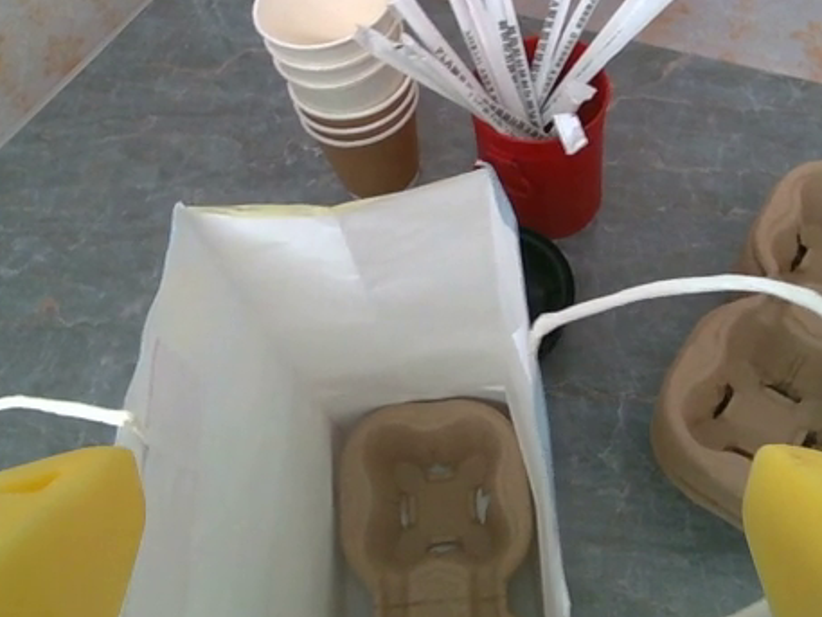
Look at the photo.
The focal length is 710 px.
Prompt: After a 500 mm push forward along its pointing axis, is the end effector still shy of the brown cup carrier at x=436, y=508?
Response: No.

